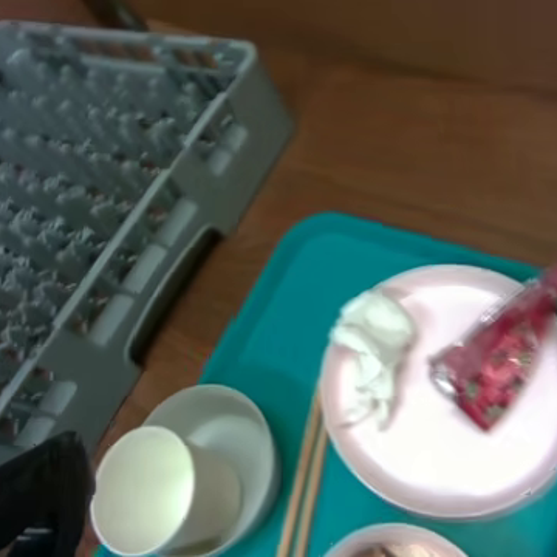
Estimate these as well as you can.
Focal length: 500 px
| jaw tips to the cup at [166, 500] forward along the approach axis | 15.3 centimeters |
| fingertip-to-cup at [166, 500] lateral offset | left by 10.2 centimeters |
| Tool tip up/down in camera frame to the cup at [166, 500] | down |
